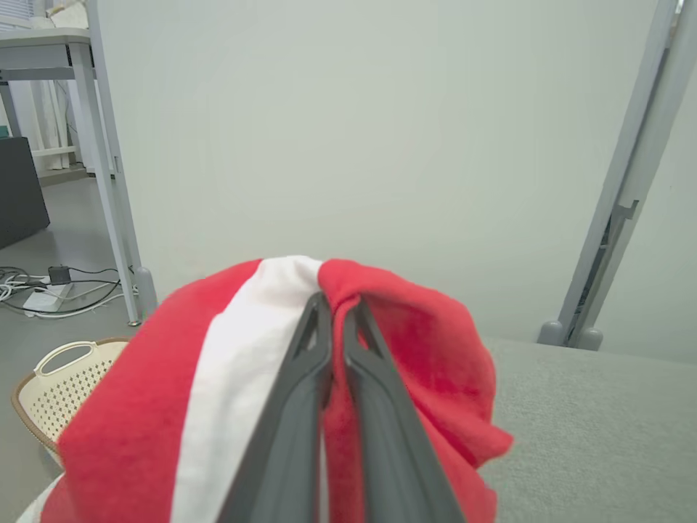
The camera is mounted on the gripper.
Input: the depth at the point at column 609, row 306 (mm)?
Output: Approximately 701 mm.
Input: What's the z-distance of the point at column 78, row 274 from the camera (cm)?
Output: Approximately 136.7 cm.
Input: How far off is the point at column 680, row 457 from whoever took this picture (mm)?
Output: Approximately 273 mm.
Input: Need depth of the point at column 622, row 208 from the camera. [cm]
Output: Approximately 64.0 cm.
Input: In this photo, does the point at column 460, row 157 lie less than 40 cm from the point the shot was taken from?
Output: No.
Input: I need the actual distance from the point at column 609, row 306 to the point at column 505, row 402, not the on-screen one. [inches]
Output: Approximately 20.7 in.
